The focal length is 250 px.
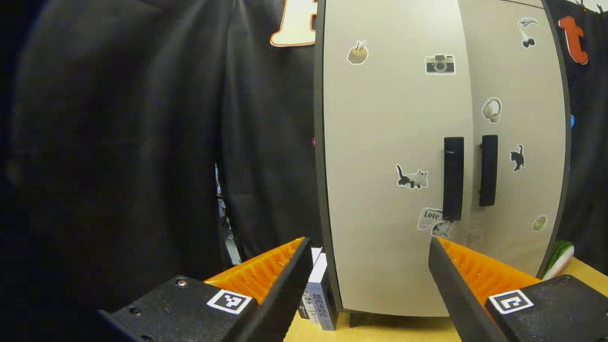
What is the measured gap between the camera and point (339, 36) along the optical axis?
1.187ft

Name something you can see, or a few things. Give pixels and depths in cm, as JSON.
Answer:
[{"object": "small box", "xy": [319, 300], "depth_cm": 52.2}, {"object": "pale cabinet", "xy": [389, 107], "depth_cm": 35.8}]

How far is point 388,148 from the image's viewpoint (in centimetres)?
37.3

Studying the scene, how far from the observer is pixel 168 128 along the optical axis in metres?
0.58

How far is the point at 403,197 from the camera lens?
0.38m

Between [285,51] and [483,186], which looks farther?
[285,51]

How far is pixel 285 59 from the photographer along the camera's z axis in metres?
0.73

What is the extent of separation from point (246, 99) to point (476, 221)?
0.76 m

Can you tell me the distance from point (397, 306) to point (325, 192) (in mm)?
342

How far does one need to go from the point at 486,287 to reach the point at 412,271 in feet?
1.28

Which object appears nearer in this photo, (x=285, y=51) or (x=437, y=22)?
(x=437, y=22)

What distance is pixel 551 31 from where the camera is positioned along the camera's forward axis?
0.701 feet

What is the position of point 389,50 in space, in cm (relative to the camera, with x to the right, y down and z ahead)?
(13.0, -22.2, 33.6)

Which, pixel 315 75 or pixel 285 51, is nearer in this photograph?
pixel 315 75

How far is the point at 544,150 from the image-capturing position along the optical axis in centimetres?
28.5

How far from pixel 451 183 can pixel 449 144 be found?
0.07 metres

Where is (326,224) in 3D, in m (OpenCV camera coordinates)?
(0.038, 0.115, 0.451)

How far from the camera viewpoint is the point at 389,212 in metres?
0.40
